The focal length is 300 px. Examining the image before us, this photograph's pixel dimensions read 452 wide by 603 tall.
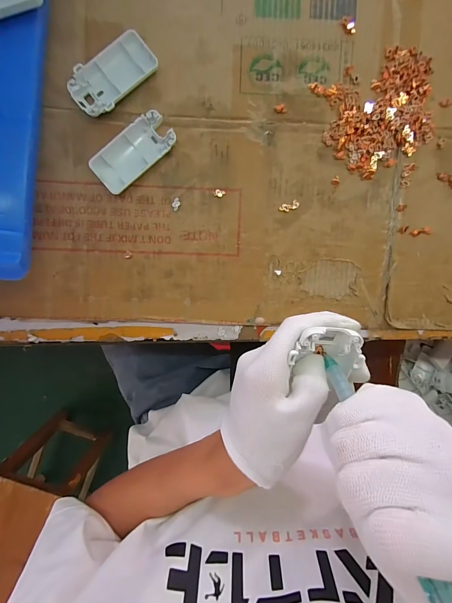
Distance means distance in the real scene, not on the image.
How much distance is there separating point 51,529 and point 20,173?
34.3 centimetres

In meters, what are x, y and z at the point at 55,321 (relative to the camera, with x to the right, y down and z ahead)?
(-0.204, 0.023, 0.359)

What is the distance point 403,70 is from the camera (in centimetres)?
33.6

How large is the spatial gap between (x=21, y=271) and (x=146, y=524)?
0.904 feet

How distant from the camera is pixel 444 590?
0.13m

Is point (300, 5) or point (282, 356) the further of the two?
point (300, 5)

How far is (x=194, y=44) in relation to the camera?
33.5 cm

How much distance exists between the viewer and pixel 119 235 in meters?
0.35

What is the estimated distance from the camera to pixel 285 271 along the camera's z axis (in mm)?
362

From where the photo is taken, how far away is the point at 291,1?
0.33 meters

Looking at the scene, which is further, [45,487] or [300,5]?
[45,487]

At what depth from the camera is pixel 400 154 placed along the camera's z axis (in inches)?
13.62

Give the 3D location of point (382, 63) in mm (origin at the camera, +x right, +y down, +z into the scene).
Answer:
(176, -267, 337)

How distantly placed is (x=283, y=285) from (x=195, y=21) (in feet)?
1.02

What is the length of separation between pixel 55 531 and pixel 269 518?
19.2cm

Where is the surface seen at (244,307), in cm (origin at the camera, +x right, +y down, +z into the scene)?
(2.2, 0.7, 36.4)

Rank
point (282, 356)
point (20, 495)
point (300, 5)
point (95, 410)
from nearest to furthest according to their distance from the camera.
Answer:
point (282, 356) → point (300, 5) → point (20, 495) → point (95, 410)

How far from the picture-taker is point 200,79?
33.7cm

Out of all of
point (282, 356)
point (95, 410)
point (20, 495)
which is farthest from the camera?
point (95, 410)

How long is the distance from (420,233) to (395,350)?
26.3 cm

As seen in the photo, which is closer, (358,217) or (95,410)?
(358,217)

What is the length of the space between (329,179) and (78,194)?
0.29 meters

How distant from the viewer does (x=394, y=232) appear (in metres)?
0.36
